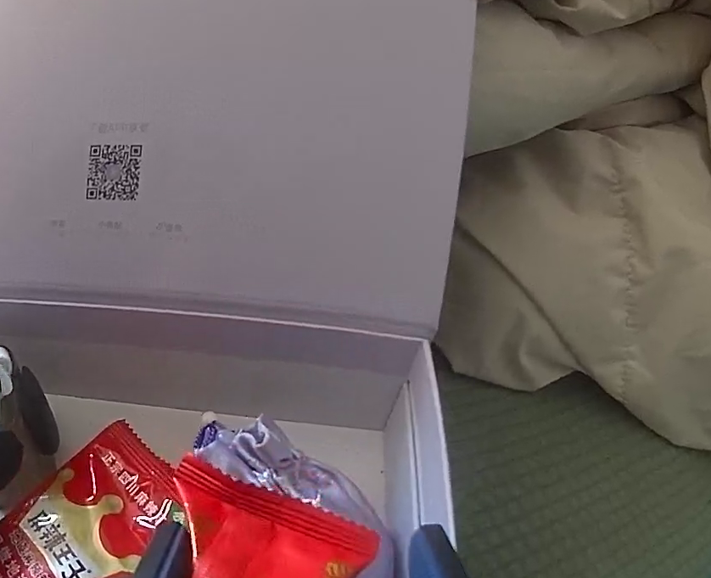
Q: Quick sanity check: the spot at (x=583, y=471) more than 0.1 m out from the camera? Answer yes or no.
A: yes
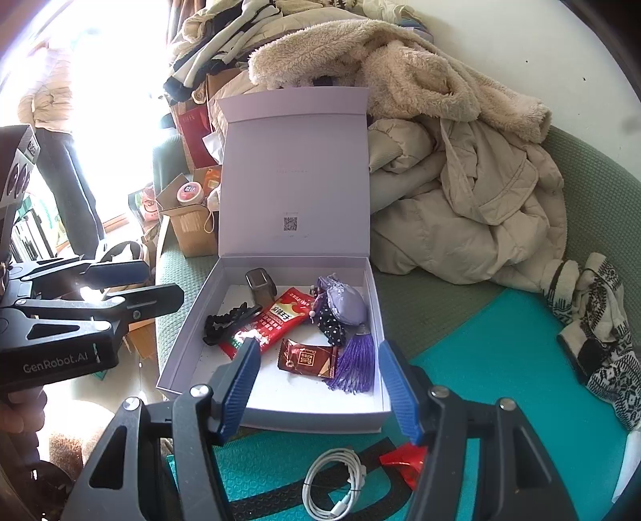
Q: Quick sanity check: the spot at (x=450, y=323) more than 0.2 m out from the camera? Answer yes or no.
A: yes
